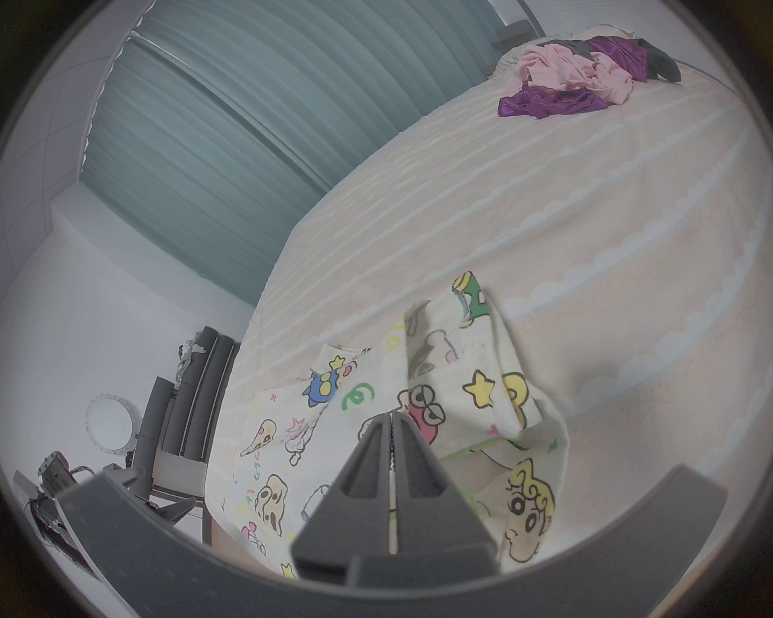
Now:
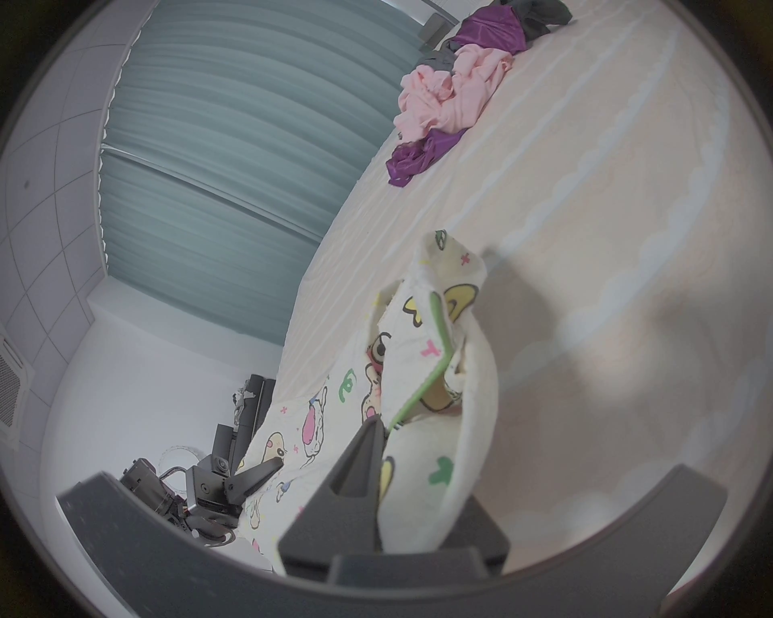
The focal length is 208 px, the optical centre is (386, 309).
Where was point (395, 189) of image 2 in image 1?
[520, 120]
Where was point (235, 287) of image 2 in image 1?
[214, 222]
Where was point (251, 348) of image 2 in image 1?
[213, 298]
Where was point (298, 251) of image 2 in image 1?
[301, 200]
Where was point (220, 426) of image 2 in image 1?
[159, 379]
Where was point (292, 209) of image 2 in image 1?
[310, 148]
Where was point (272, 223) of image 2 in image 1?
[281, 158]
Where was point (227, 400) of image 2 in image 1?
[173, 352]
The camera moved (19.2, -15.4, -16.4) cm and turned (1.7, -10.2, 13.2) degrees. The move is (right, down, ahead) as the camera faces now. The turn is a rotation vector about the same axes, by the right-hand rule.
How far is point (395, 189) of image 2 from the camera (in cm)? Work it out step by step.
Match in image 1: (520, 120)
Lens distortion: too large to triangulate
Estimated depth ≈ 40.1 cm
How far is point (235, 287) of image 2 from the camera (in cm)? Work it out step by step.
Match in image 1: (214, 222)
Lens distortion: too large to triangulate
Estimated depth ≈ 182.7 cm
